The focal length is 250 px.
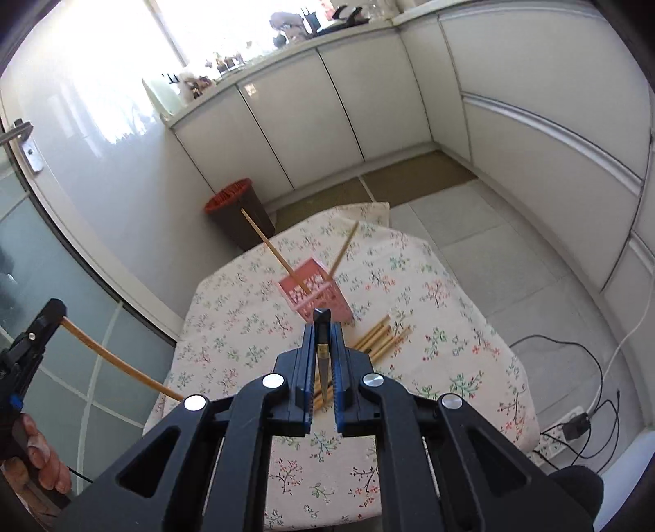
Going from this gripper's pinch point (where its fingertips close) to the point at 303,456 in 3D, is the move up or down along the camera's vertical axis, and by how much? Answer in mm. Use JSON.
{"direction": "down", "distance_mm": 219}

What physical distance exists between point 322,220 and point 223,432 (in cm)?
58.4

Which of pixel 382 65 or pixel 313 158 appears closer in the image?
pixel 382 65

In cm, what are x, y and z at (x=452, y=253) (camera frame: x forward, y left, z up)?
(71.7, -40.6, 5.4)

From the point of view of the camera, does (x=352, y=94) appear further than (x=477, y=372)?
Yes

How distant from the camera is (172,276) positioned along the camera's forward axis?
774 millimetres

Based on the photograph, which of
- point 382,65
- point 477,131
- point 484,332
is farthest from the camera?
point 382,65

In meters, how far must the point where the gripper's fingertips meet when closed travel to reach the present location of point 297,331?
0.315

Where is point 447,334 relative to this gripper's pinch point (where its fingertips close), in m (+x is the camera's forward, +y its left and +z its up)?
(0.188, -0.175, -0.054)

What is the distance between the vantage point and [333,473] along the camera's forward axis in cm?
24.7

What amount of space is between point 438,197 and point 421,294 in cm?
70.7

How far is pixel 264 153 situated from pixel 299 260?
81.4cm

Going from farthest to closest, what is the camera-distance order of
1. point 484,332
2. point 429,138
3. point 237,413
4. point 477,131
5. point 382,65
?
point 429,138 → point 382,65 → point 477,131 → point 484,332 → point 237,413

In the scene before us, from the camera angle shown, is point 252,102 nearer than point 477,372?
No

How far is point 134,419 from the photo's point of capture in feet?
1.177

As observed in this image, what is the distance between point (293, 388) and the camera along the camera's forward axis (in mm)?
75

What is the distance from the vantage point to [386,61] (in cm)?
82.3

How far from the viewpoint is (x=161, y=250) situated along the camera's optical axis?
758 mm

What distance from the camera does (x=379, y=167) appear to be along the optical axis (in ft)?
4.034

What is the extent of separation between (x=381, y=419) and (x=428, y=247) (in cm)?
46.2

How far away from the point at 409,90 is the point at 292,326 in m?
1.171

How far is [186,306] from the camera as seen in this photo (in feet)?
2.607

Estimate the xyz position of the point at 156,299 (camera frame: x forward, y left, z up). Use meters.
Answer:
(0.552, 0.433, -0.076)

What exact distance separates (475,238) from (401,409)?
2.691 ft

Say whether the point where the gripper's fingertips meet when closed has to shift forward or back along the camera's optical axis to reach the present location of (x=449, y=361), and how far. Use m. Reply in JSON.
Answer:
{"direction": "forward", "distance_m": 0.163}

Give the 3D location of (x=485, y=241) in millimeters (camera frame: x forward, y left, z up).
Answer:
(690, -524, 95)

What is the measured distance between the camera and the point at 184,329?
573 mm
